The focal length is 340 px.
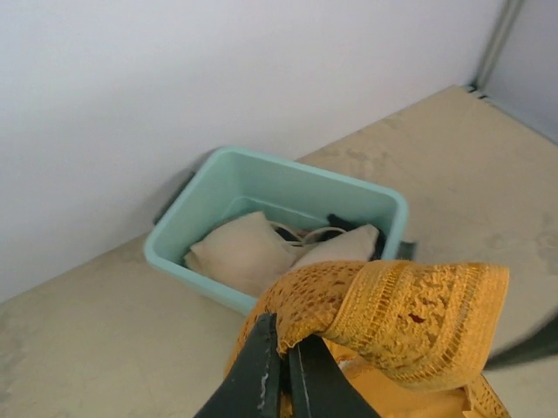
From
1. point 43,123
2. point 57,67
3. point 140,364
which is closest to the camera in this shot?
point 57,67

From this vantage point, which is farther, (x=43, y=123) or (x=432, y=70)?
(x=432, y=70)

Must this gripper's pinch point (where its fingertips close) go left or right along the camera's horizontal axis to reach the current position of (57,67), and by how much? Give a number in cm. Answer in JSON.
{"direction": "left", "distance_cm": 24.2}

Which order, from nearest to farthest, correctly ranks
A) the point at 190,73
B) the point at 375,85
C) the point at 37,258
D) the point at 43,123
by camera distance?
the point at 43,123, the point at 190,73, the point at 37,258, the point at 375,85

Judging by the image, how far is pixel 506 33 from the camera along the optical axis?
27.89 inches

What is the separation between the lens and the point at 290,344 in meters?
0.075

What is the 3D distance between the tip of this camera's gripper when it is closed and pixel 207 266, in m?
0.374

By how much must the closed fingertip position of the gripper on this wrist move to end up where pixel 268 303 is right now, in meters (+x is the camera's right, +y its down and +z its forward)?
(-0.005, -0.005, 0.008)

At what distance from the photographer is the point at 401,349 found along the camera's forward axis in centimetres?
7.7

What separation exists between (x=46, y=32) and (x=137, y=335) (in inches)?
15.96

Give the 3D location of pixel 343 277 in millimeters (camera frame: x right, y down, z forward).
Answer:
(17, 18, 91)

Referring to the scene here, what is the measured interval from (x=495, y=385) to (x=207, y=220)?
0.453 metres

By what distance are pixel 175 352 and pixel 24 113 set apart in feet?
1.183

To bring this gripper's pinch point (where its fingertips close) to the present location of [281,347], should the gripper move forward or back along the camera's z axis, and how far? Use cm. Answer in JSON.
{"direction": "back", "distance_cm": 2.0}

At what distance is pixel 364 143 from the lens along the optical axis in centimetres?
70.5

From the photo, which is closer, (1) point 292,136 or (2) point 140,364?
(2) point 140,364

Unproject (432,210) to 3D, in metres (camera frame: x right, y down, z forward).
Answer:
(0.267, 0.000, 0.595)

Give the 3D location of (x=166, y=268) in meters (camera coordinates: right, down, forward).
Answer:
(-0.137, 0.070, 0.408)

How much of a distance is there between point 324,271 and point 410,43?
25.72 inches

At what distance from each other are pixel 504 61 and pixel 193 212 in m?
0.746

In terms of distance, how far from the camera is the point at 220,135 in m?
0.548

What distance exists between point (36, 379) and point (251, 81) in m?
0.533

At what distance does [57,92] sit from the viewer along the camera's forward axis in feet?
1.252

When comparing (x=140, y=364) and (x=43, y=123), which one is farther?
(x=140, y=364)

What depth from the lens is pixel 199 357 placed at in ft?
1.586

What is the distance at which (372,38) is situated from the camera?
22.23 inches

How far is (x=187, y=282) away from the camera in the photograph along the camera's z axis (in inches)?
16.13
